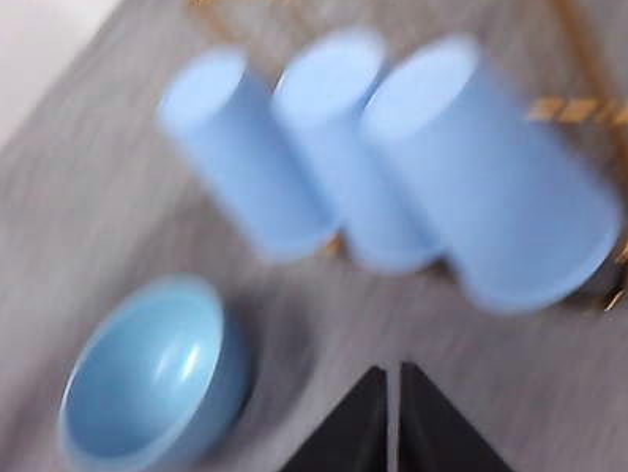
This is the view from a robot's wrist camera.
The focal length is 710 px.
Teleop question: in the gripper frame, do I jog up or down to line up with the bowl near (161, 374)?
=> Down.
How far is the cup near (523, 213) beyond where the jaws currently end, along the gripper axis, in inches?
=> 6.3 inches.
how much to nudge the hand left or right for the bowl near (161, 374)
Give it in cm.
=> Left: 15.1 centimetres.
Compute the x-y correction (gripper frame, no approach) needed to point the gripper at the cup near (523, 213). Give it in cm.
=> Right: 5.2 centimetres / down: 2.8 centimetres.
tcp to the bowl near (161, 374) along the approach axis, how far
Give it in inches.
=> 11.7 inches.
